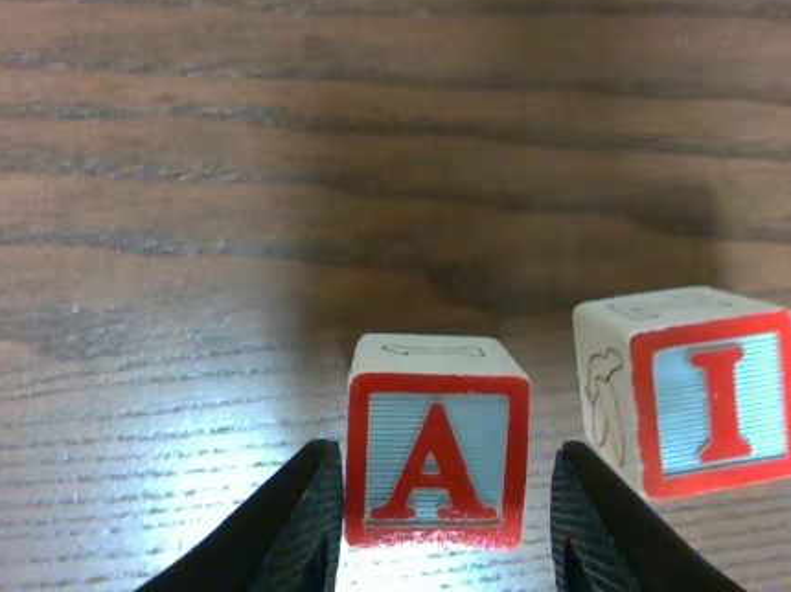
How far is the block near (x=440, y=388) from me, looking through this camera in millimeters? Its depth is about 91 millimeters.
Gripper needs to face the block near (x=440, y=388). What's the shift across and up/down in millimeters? You'd go 1 millimeter right and 15 millimeters up.
